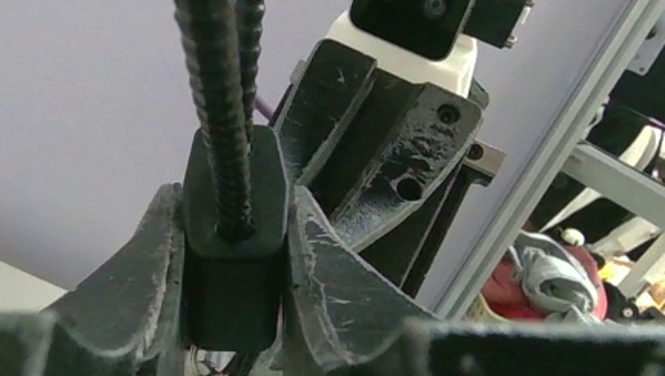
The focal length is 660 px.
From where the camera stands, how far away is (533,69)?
77.2 cm

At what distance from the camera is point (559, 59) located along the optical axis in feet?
2.52

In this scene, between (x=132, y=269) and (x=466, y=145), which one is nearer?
(x=132, y=269)

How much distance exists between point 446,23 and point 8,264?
76.6cm

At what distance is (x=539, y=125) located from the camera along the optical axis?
79.9 cm

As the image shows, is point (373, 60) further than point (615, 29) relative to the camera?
No

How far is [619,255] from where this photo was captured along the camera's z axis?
1378mm

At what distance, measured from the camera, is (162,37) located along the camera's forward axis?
73.4 cm

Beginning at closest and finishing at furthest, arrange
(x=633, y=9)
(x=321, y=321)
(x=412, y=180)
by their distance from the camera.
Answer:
(x=321, y=321) → (x=412, y=180) → (x=633, y=9)

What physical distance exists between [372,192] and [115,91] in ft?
2.03

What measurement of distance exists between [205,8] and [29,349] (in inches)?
1.67

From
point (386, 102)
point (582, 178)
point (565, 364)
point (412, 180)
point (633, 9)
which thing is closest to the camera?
point (565, 364)

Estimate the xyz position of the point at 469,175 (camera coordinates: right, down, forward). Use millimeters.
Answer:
(45, -5, 228)

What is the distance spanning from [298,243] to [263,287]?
0.01 m

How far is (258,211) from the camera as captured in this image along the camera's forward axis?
4.62 inches

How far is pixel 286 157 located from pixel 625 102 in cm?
80.8

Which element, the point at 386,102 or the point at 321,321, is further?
the point at 386,102

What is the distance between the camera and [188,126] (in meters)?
0.78

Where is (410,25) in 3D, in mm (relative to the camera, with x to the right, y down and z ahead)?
(28, -59, 240)

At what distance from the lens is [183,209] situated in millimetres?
120

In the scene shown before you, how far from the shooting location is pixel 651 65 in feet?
2.90

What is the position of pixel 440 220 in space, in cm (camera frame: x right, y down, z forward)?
(3.6, 1.0, 23.6)
